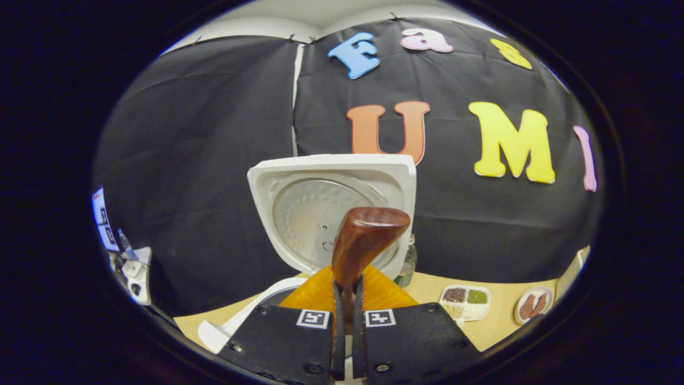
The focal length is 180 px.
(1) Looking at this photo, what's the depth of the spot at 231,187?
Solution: 68.8 cm
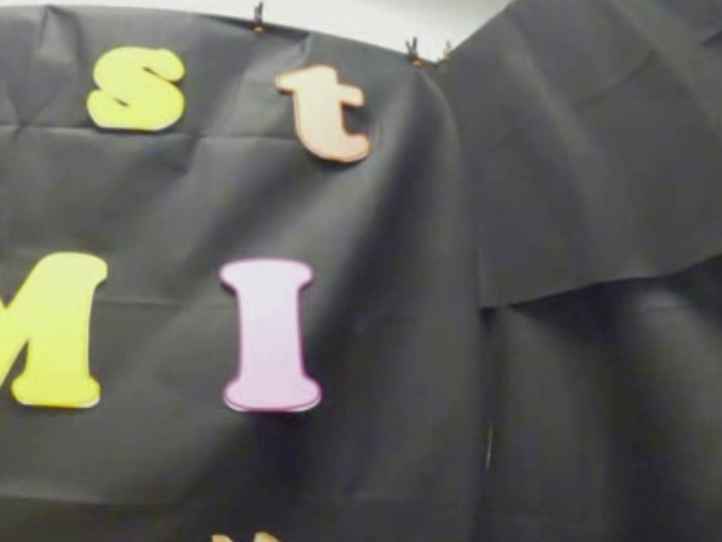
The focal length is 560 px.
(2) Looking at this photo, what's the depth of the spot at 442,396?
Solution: 97.9 cm
